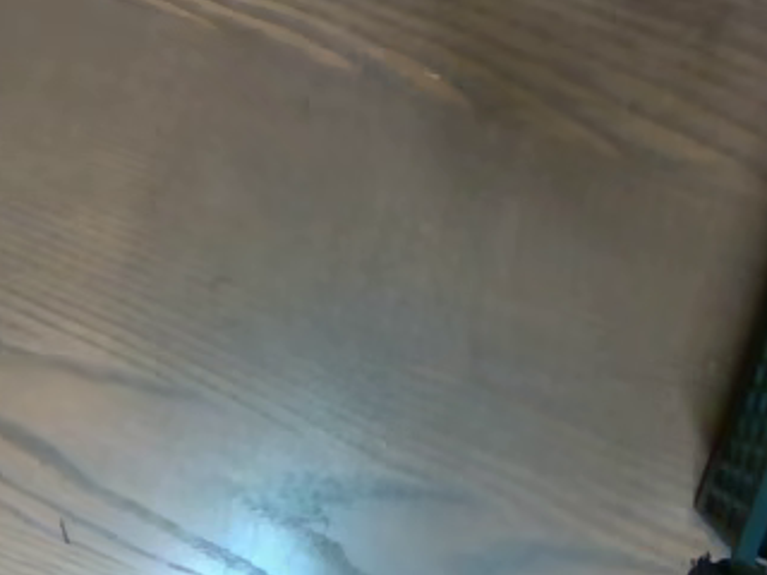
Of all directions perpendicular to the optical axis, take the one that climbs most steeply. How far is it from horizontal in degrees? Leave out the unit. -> 4
